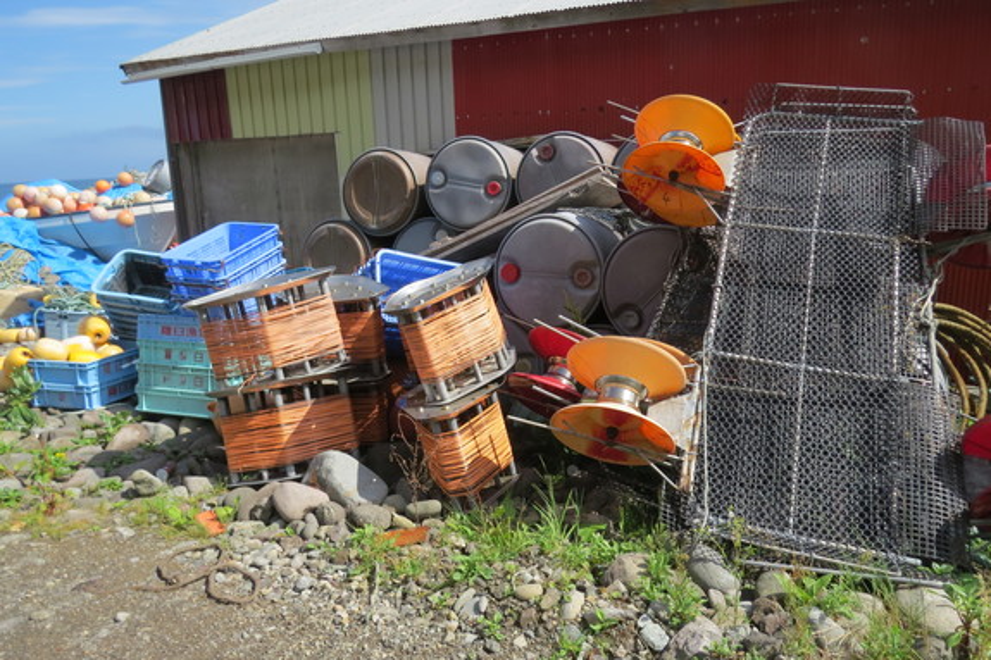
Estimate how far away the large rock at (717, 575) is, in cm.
363.9
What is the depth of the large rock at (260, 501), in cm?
469.5
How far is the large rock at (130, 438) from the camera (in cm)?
584.8
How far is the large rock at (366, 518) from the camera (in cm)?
441.4
